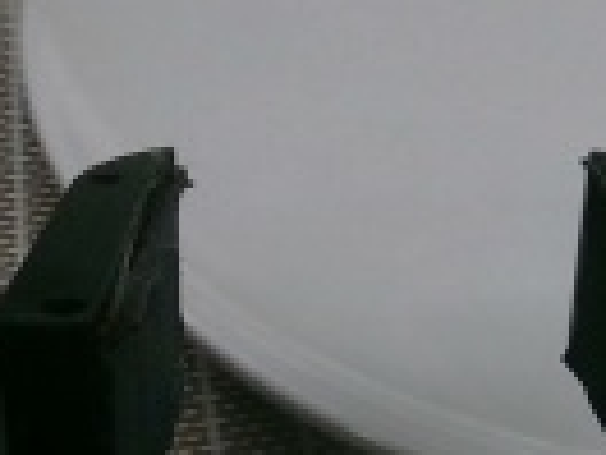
[request] Give me the range from the camera to the surface at x=250, y=6. (Unit: millimetres)
[reply] Roughly 195 mm.
[request] Could you estimate how far the surface at x=443, y=333 is from the camera? (Unit: millimetres)
[reply] Roughly 151 mm.
[request] From the camera's viewpoint, is the surface at x=208, y=245 closer in than the surface at x=94, y=337?
[reply] No.
[request] Is it the surface at x=378, y=25 or the surface at x=401, y=259 that's closer to the camera?
[reply] The surface at x=401, y=259.
[request] How far does the surface at x=355, y=80 lie from the point of view of this shot? (Unit: millimetres)
[reply] Roughly 184 mm.
[request] I want to know how far the surface at x=378, y=25 is from the surface at x=355, y=80. (Unit: millimetres)
[reply] Roughly 17 mm.
